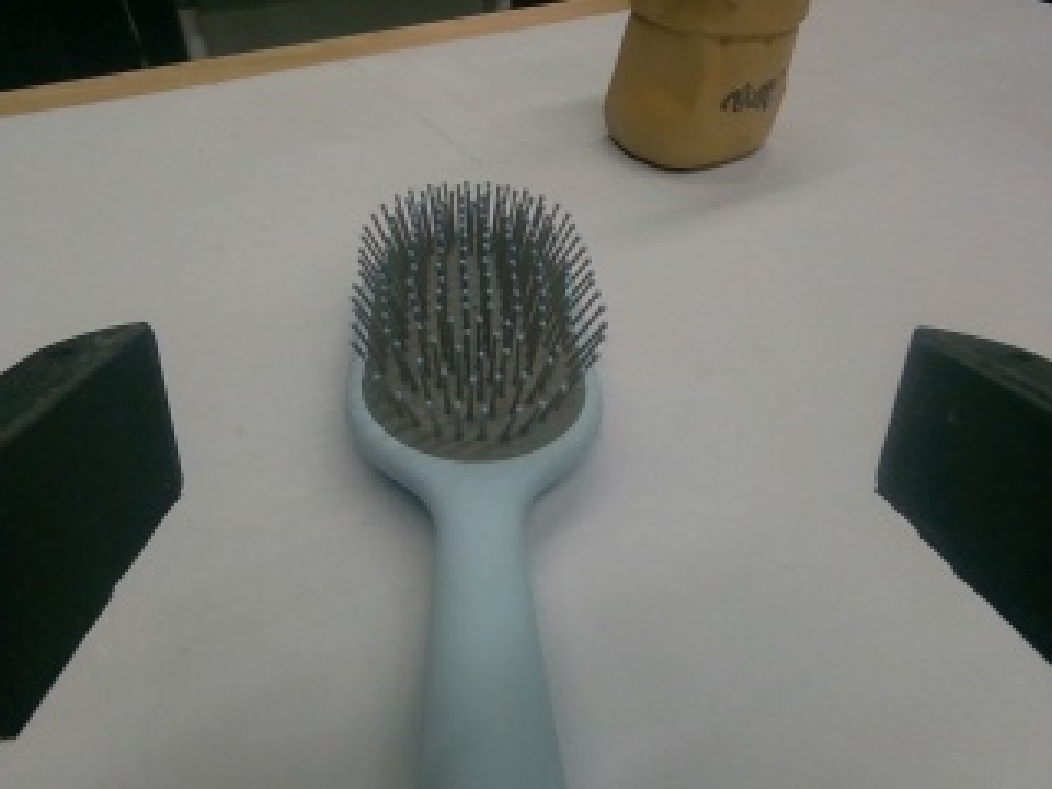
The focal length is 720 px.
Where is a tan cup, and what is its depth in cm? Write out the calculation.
Position in the image: (698, 80)
Endpoints: (609, 85), (784, 85)
Apparent span = 784 - 609 = 175 px
True span ≈ 7.8 cm
Distance from the camera = focal length · true span / apparent span = 720 · 7.8 / 175 = 32.1 cm
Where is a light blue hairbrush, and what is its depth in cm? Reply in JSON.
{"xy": [484, 461], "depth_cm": 17.6}
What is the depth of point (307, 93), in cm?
39.3
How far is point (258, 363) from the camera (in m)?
0.23
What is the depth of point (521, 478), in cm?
17.5
